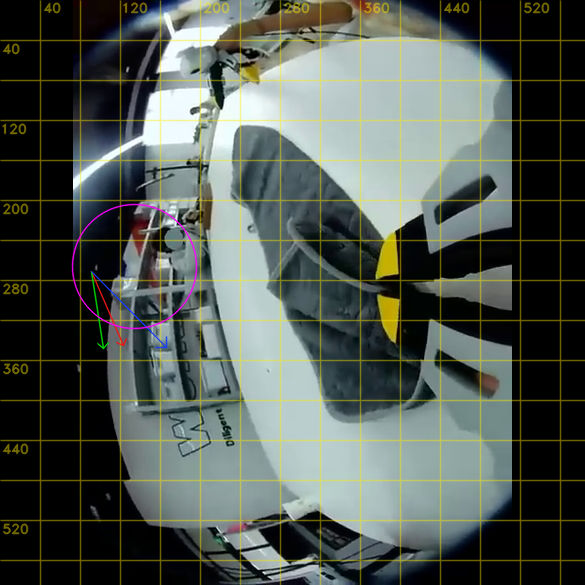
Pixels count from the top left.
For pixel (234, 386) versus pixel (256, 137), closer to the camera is pixel (256, 137).
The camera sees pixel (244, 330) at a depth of 0.56 m.
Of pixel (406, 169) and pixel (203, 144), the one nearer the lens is pixel (406, 169).
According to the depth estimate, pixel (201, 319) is 2.43 m from the camera.
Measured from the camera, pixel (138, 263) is 2.41 m away.
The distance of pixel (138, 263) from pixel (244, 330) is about 3.06 m.
